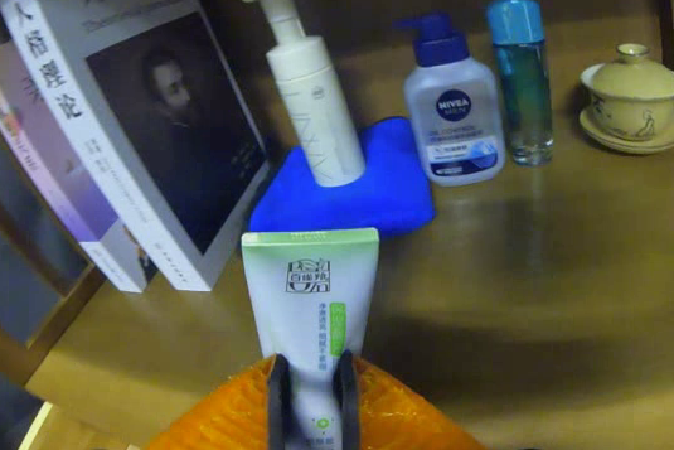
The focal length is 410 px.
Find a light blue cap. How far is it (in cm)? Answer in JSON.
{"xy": [515, 22], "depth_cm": 21.7}
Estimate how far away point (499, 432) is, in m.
0.135
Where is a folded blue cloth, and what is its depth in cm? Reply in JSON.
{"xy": [374, 194], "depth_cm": 27.7}
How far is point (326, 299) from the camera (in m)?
0.131
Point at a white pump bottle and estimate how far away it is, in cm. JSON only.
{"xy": [311, 91], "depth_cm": 27.6}
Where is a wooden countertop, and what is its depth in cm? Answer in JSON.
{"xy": [614, 318], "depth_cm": 15.8}
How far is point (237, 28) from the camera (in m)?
0.350
